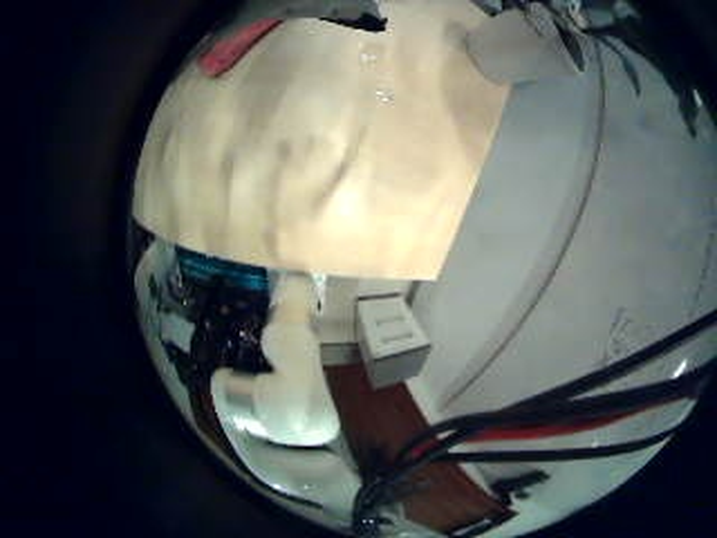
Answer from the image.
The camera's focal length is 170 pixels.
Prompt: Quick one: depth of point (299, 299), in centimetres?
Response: about 23.1 centimetres

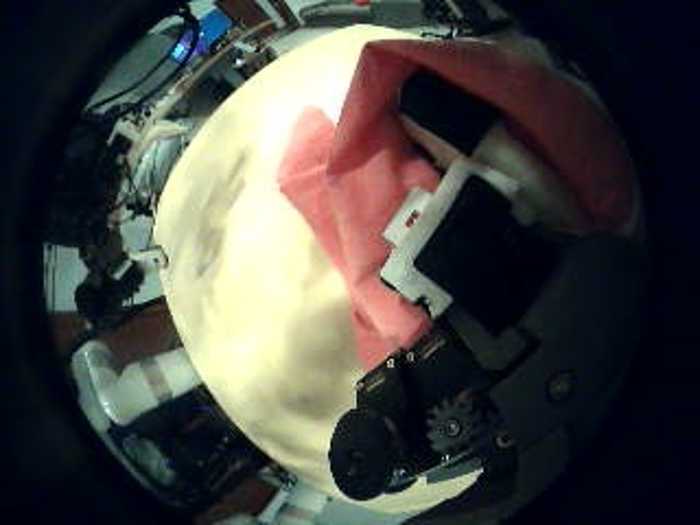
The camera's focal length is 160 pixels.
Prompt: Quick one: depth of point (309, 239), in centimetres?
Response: about 15.0 centimetres

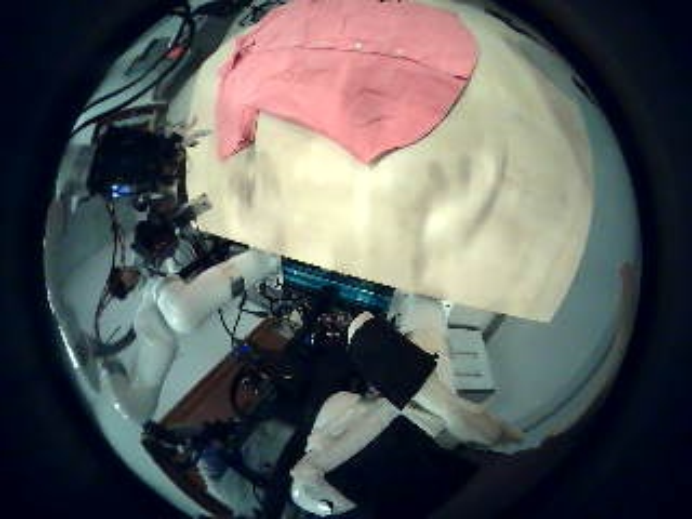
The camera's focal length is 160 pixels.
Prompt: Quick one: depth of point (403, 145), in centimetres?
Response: about 20.9 centimetres

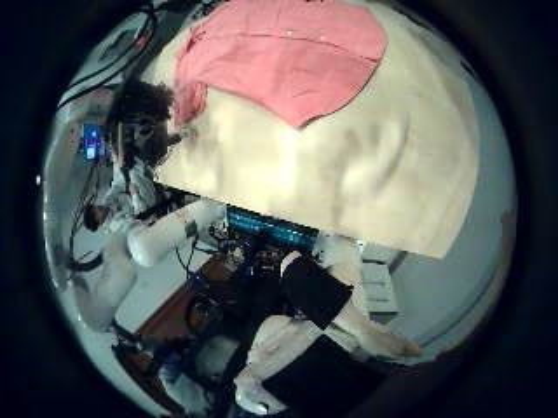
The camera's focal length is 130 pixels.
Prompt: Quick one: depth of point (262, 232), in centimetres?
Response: about 44.1 centimetres

